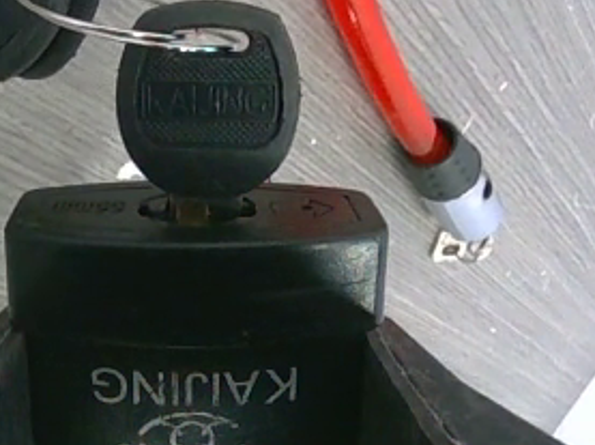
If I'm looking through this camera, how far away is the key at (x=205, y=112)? Approximately 11.9 centimetres
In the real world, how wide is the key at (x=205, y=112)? Approximately 2.6 centimetres
